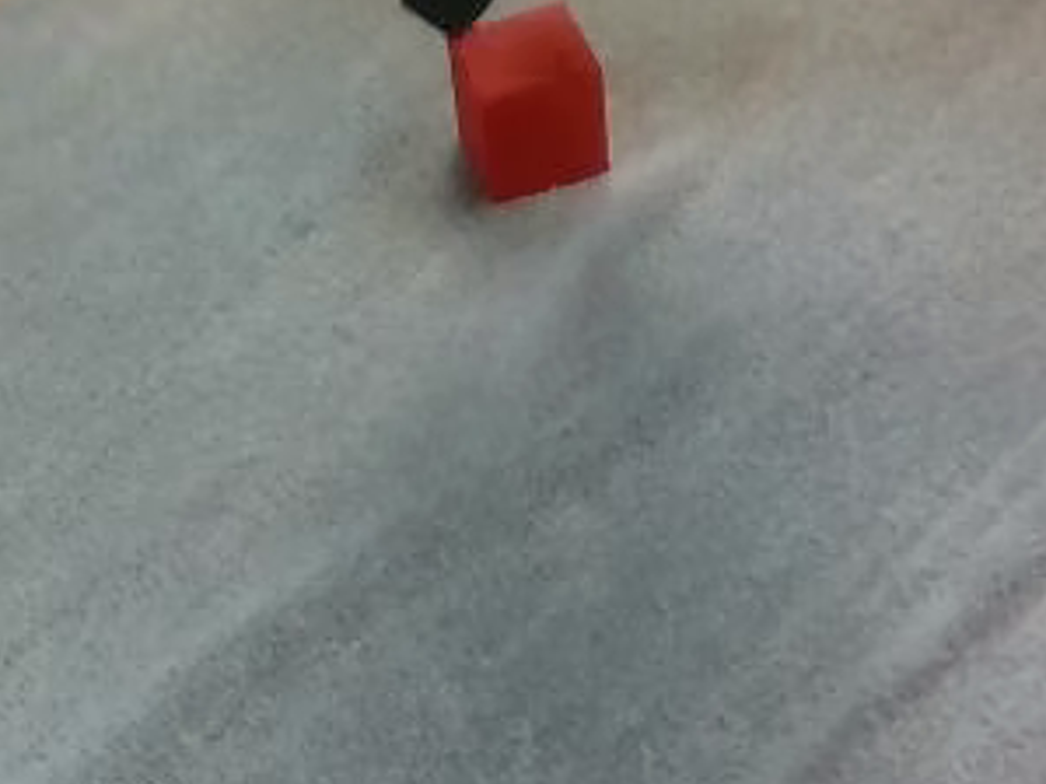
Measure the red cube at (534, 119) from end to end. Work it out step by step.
Physical size ~ 5.3 cm
Opposite edges: (509, 19), (552, 188)
Size in the image = sqrt((552 - 509)**2 + (188 - 19)**2) = 174 px
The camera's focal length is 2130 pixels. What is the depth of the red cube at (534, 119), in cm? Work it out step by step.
Depth = focal length * physical size / size in the image = 2130 * 5.3 / 174 = 64.9 cm
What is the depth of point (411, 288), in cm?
64.6
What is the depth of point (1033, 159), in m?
0.648
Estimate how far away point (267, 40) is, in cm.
74.5
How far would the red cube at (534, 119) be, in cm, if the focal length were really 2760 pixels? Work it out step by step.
Depth = focal length * physical size / size in the image = 2760 * 5.3 / 174 = 84.1 cm
